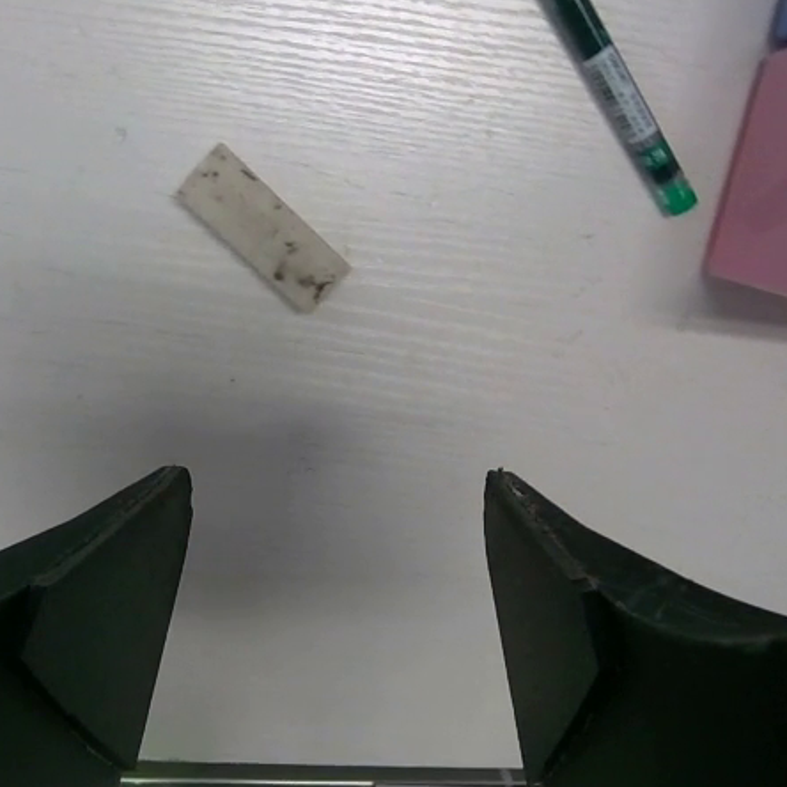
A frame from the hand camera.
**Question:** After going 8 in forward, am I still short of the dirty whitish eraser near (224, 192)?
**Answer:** No

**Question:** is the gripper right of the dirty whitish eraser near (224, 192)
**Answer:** Yes

